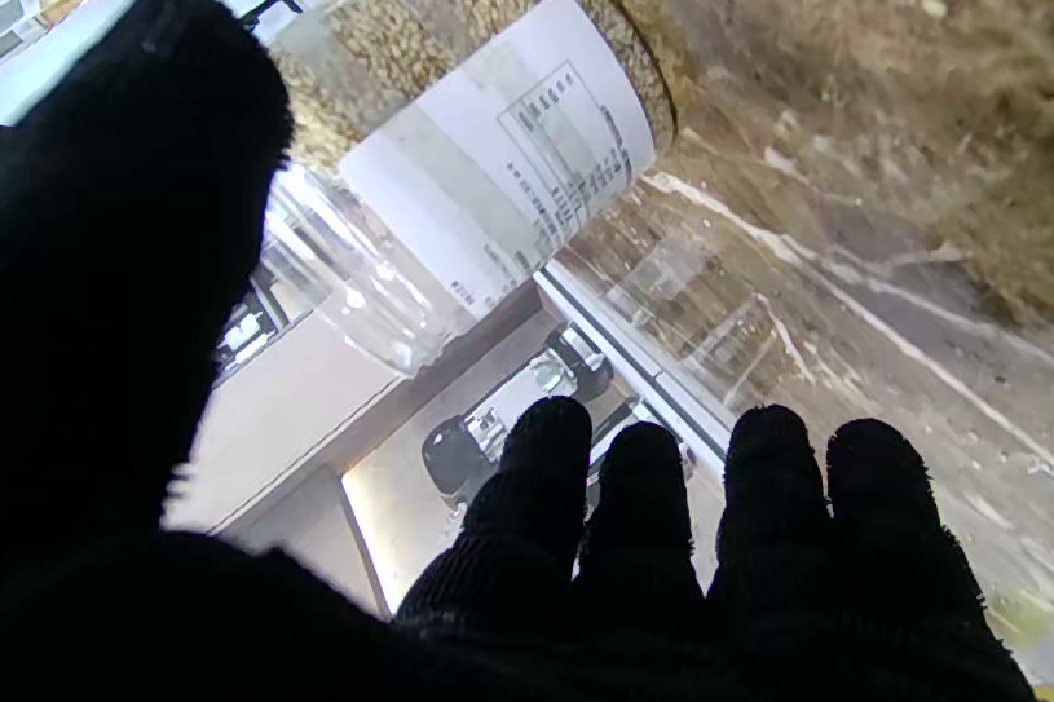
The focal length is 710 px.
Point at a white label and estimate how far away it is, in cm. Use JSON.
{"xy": [516, 146], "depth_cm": 14.7}
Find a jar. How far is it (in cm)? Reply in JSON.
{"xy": [483, 107], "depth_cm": 14.4}
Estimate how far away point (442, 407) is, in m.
0.84
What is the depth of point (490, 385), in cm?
83.3
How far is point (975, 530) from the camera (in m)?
0.23
